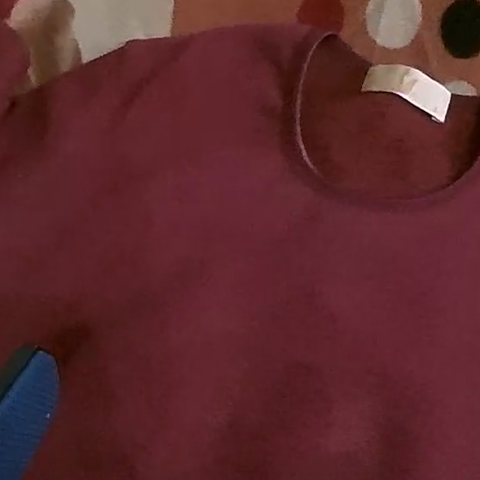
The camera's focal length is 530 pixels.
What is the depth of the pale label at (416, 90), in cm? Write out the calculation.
Real span ≈ 4.7 cm
Endpoints: (368, 70), (449, 105)
Apparent span = √((449 - 368)² + (105 - 70)²) = 88 px
Depth = focal length × real span / apparent span = 530 × 4.7 / 88 = 28.3 cm
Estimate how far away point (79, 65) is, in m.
0.315
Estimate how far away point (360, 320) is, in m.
0.197
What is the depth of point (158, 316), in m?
0.196
